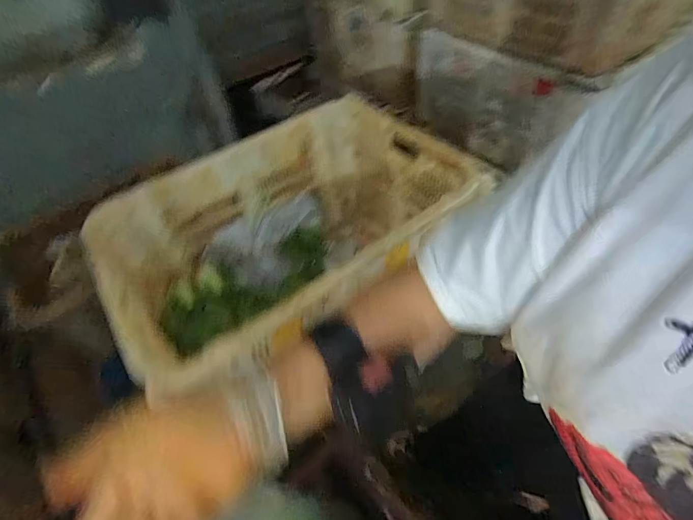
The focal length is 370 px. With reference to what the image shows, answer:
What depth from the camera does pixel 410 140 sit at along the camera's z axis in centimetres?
82.7

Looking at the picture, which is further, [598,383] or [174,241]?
[174,241]

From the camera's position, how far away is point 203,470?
23.0 centimetres

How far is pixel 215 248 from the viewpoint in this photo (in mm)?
915

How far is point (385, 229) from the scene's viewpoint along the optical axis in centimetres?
103.1

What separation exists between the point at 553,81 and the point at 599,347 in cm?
102.9

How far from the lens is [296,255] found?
106.4 centimetres

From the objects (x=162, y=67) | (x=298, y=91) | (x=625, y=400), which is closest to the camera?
(x=625, y=400)

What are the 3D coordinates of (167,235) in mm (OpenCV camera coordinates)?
(-403, -56, 825)

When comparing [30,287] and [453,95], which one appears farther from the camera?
[453,95]

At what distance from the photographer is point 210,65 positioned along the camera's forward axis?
5.179 feet

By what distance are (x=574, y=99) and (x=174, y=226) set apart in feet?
3.570

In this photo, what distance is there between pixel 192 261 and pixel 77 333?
1.901 ft

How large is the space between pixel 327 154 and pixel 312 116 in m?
0.114

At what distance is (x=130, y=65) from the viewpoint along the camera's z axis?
136.0cm

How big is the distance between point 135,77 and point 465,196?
140.4cm

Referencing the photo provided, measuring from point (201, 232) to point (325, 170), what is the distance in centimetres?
36.8

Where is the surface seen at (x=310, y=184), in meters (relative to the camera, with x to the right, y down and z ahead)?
(-0.100, -0.208, 1.019)

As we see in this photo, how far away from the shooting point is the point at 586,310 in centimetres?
21.0

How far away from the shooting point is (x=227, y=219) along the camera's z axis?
92.0 centimetres

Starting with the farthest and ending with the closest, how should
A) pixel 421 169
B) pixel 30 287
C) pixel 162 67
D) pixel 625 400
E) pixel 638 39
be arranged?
1. pixel 162 67
2. pixel 30 287
3. pixel 638 39
4. pixel 421 169
5. pixel 625 400

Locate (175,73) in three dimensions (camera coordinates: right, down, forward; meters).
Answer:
(-0.684, -0.749, 1.469)

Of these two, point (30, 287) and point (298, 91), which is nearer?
point (30, 287)
